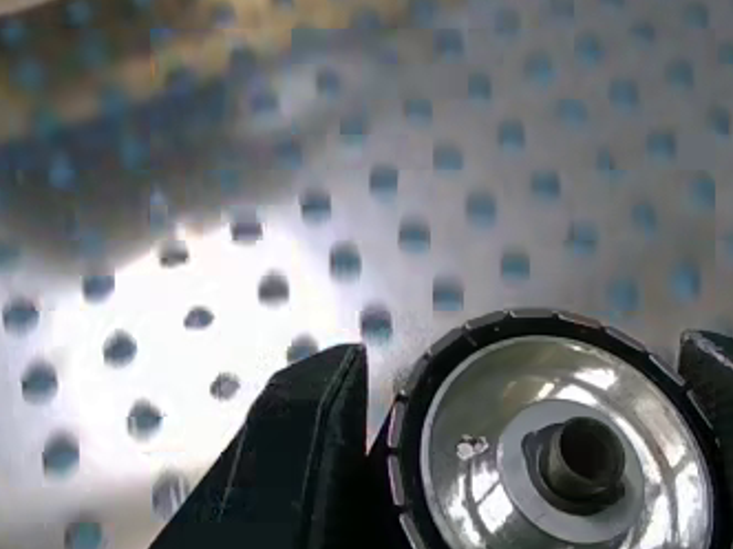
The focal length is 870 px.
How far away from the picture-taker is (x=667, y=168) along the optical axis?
184mm

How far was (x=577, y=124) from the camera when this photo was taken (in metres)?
0.190

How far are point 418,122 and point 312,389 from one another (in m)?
0.114

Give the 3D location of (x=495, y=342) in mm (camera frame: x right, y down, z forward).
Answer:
(13, 7, 89)

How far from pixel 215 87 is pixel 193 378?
6.9cm

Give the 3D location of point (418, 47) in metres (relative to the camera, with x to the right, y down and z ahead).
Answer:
(0.012, -0.053, 0.200)

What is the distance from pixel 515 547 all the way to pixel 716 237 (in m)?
0.119

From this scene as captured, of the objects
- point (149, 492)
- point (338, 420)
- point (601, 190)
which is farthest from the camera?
point (601, 190)

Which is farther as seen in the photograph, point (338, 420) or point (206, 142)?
point (206, 142)

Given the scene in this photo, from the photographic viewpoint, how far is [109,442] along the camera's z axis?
0.497 ft

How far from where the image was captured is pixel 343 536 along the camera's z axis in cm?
7.7

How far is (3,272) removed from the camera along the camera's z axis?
16.8 centimetres

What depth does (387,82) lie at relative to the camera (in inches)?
7.69

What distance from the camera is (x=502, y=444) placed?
8.1cm

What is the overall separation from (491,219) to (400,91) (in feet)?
0.126

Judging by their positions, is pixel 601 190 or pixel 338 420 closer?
pixel 338 420

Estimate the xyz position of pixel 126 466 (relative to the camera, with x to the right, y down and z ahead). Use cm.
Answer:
(-4.1, 3.3, 15.0)

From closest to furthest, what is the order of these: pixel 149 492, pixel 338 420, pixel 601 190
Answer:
pixel 338 420 → pixel 149 492 → pixel 601 190

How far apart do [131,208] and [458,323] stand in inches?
2.73

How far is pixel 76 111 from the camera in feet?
0.617

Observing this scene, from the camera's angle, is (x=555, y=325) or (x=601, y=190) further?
(x=601, y=190)

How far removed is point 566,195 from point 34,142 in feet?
0.367

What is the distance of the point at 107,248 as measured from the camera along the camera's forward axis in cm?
17.1
